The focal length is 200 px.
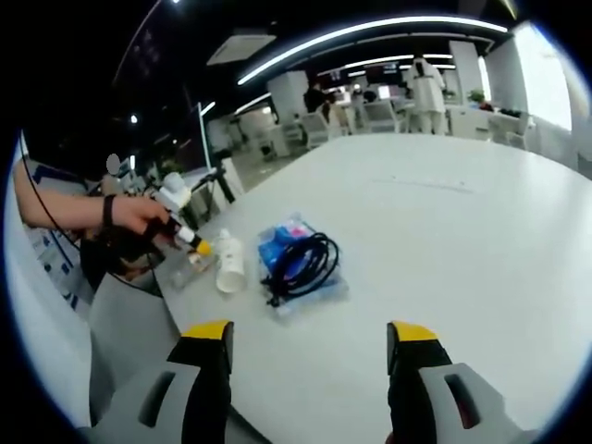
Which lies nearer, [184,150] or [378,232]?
[378,232]

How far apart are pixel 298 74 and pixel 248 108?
1.58 meters

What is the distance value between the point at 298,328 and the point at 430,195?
1.262 ft

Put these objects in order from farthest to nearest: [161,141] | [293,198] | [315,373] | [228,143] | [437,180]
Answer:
[228,143], [161,141], [293,198], [437,180], [315,373]

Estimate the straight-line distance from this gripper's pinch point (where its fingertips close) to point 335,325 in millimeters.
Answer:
120

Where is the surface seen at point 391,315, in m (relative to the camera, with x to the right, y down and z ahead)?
(0.108, 0.106, 0.208)

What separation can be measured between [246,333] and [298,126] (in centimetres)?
382.9

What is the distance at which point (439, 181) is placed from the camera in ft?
1.33

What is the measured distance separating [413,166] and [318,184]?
0.982 feet

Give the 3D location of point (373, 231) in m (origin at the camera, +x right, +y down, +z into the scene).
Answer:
(0.125, 0.003, 0.341)

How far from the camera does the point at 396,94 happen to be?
93.02 inches

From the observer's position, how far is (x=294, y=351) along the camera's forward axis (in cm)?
20.9

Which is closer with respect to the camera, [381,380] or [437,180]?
[381,380]

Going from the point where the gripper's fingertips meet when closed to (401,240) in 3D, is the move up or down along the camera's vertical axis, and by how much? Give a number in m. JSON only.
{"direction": "up", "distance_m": 0.037}

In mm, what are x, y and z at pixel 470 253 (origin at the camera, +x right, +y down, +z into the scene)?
(261, 38, 224)

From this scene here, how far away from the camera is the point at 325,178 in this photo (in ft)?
1.96

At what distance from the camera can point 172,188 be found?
0.33 meters

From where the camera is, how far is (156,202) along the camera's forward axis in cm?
30.6

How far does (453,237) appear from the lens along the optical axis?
0.863 ft

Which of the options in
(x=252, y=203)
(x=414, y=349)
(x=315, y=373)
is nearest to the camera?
(x=414, y=349)

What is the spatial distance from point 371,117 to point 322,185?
2.37 metres

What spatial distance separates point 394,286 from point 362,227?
0.482 ft

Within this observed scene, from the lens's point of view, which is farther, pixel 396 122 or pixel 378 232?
pixel 396 122

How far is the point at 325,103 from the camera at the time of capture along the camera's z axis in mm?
2280

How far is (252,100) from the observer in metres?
4.16

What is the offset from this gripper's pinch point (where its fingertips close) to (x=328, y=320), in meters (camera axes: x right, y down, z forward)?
(0.020, 0.061, 0.105)

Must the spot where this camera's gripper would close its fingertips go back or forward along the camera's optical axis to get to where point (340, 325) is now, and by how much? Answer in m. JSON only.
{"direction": "forward", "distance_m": 0.094}
